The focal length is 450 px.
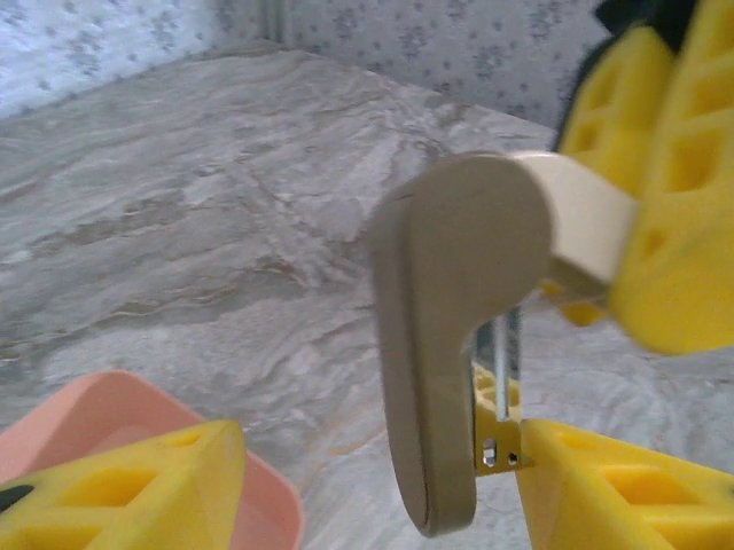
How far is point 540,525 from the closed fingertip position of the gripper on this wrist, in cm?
3.3

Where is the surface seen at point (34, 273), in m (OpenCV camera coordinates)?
(-0.236, -0.002, 0.311)

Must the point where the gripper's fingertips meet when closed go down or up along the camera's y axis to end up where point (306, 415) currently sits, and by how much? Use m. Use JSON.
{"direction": "down", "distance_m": 0.044}

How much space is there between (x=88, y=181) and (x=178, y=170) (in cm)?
7.5

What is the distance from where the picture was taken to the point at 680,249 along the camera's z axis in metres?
0.069

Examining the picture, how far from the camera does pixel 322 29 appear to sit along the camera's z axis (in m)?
0.702

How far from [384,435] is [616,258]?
0.199 m

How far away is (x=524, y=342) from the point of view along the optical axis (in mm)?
308

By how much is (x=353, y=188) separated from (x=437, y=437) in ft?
1.206

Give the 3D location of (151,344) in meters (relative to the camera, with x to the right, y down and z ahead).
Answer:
(-0.138, 0.043, 0.279)

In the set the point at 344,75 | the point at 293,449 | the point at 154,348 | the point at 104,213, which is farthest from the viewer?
the point at 344,75

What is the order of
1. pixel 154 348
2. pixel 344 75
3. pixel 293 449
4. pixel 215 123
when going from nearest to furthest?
1. pixel 293 449
2. pixel 154 348
3. pixel 215 123
4. pixel 344 75

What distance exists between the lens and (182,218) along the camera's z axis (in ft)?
1.209

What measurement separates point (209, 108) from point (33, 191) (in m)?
0.208

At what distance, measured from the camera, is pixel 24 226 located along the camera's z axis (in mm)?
345

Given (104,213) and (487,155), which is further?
(104,213)

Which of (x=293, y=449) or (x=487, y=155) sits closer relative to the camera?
(x=487, y=155)

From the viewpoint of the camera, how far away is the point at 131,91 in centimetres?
52.7

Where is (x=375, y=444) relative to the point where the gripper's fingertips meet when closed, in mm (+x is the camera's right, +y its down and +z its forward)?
(0, 58, 154)

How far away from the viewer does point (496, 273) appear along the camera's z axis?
7.0 cm

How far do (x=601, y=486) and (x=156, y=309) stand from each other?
0.967 ft

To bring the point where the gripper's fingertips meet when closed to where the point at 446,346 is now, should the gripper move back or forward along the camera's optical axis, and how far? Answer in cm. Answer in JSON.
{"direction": "back", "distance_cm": 2.3}

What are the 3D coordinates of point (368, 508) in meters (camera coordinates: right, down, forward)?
(-0.002, 0.116, 0.223)

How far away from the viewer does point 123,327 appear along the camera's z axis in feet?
0.940

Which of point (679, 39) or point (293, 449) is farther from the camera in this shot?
point (293, 449)

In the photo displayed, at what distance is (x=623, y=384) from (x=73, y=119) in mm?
560

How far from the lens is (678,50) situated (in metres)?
0.095
